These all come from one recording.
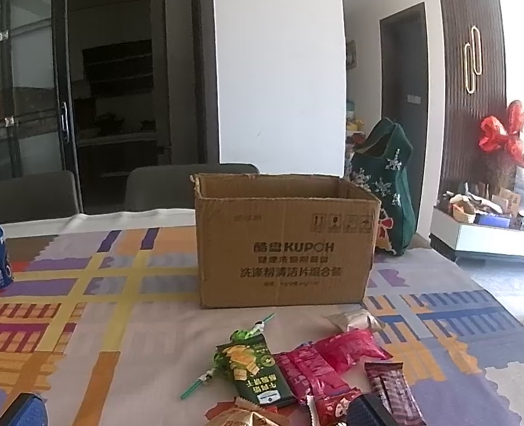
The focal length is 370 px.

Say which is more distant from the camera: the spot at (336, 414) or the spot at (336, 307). the spot at (336, 307)
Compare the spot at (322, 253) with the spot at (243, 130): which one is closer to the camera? the spot at (322, 253)
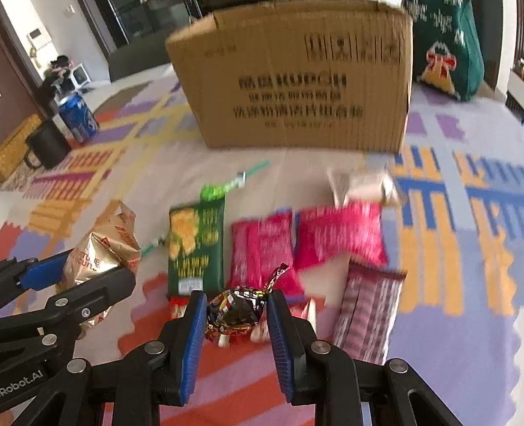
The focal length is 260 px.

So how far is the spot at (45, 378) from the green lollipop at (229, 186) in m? roughly 0.22 m
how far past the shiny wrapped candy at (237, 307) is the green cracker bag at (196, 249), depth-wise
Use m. roughly 0.09 m
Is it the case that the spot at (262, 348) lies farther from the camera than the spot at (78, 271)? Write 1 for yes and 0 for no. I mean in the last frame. 1
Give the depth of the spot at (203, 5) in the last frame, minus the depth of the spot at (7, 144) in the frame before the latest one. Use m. 1.05 m
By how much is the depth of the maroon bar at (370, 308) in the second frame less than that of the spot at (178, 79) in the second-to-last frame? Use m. 1.55 m
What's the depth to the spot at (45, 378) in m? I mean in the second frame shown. roughly 0.06 m
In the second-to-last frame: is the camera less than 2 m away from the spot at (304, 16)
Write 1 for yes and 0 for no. 1
